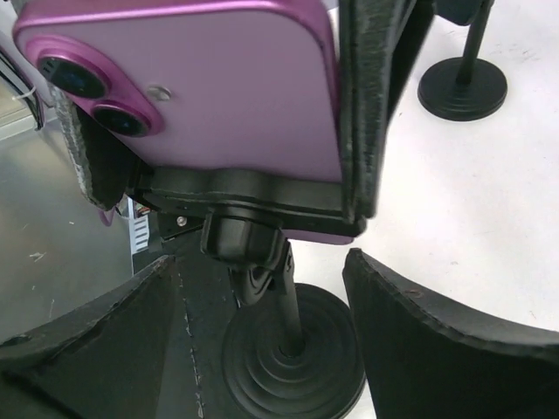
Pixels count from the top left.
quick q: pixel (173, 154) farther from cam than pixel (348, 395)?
No
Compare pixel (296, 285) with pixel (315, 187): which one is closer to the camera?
I'd say pixel (315, 187).
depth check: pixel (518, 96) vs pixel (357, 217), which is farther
I'd go with pixel (518, 96).
